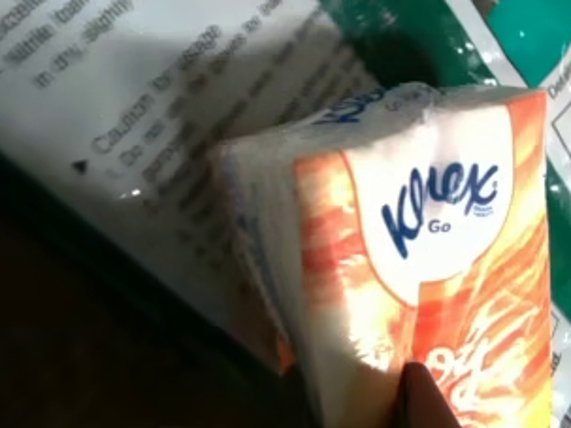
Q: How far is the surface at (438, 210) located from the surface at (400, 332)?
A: about 1.9 centimetres
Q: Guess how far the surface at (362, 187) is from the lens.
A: about 7.5 centimetres
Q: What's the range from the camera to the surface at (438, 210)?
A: about 8.7 centimetres
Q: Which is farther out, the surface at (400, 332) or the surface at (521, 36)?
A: the surface at (521, 36)
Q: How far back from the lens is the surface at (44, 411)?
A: about 9.2 centimetres
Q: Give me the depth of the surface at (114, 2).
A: about 8.2 centimetres
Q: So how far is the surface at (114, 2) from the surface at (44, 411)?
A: about 5.8 centimetres
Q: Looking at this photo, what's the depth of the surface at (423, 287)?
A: about 8.8 centimetres
